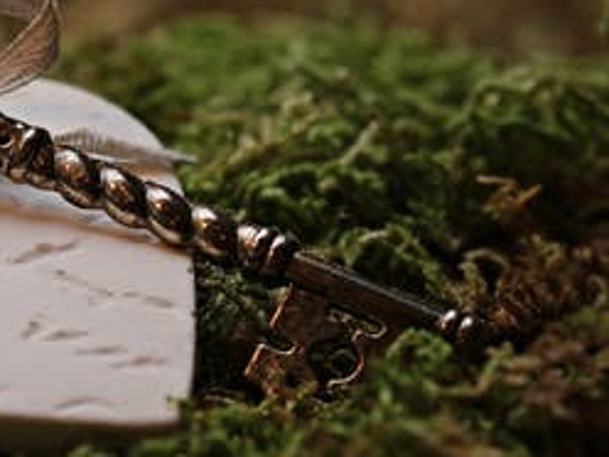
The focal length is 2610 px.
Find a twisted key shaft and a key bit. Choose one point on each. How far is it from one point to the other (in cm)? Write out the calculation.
Twisted key shaft: pixel (163, 210), depth ≈ 31.5 cm
Key bit: pixel (313, 347), depth ≈ 31.3 cm
Gap in the image plane ≈ 2.4 cm
Depth gap = 31.5 − 31.3 = 0.2 cm
Total distance = √(gap in the image plane² + depth gap²) = √(2.4² + 0.2²) = 2.4 cm
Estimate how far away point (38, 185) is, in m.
0.325
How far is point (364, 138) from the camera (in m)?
0.357
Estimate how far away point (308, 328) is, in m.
0.310
